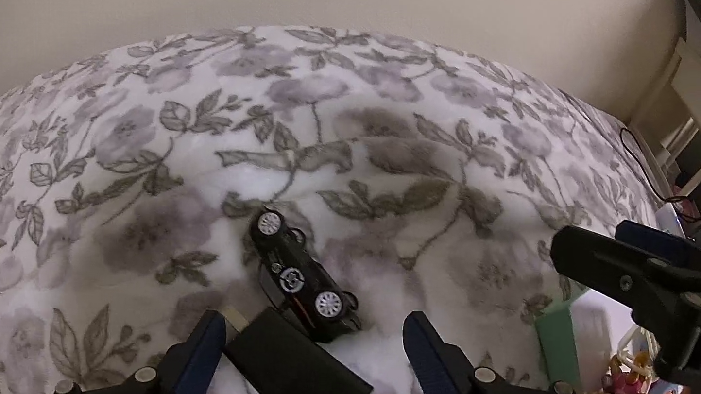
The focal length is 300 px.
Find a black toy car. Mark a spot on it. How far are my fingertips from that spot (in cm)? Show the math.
Where the fingertips would meet: at (311, 316), depth ~ 13.1 cm
Black toy car: at (293, 280), depth ~ 12.1 cm
Ahead = object depth - fingertip depth = 12.1 - 13.1 = -1.0 cm
Right of the fingertips ~ -0.8 cm
Down from the fingertips ~ -1.8 cm
Total distance = sqrt(ahead**2 + right**2 + down**2) = sqrt((-1.0)**2 + (-0.8)**2 + (-1.8)**2) = 2.2 cm
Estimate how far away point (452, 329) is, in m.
0.139
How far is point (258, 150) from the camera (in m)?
0.189
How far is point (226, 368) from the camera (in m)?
0.128
